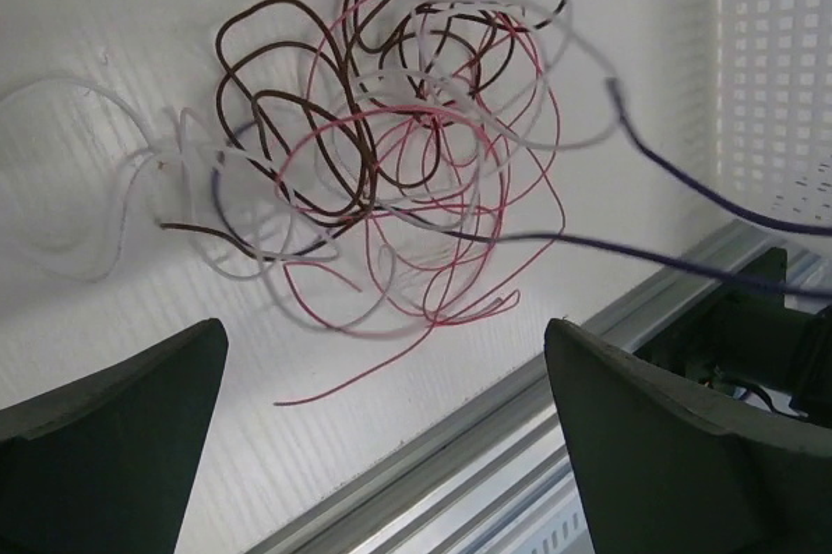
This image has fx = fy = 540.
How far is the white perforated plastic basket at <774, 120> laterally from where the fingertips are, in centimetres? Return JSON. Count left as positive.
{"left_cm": -25.6}
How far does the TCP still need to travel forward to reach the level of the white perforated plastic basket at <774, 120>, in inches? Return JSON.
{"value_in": 8.0}
